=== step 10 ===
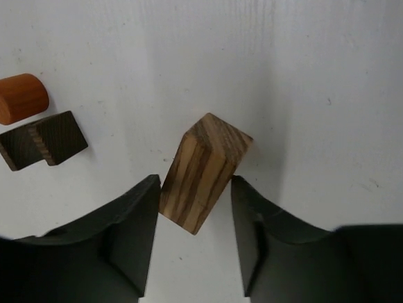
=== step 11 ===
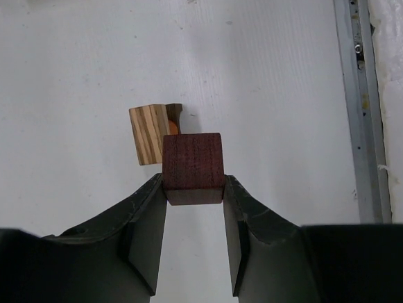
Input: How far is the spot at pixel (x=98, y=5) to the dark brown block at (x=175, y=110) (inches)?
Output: 7.1 in or so.
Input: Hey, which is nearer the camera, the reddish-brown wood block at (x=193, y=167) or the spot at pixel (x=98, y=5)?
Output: Closer: the reddish-brown wood block at (x=193, y=167)
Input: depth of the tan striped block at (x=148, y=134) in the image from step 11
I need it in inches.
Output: Its depth is about 10.7 in.
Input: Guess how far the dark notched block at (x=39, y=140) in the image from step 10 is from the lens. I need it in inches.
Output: 6.9 in, roughly.
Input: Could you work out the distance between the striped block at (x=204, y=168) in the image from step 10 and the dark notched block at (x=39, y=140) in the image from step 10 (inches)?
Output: ~4.6 in
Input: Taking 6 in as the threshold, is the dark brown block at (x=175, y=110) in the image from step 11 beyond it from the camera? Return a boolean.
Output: True
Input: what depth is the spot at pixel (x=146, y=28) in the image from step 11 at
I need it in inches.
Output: Depth: 13.6 in.
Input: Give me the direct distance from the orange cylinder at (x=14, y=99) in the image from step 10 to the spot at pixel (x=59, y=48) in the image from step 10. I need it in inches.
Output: It's about 1.8 in.
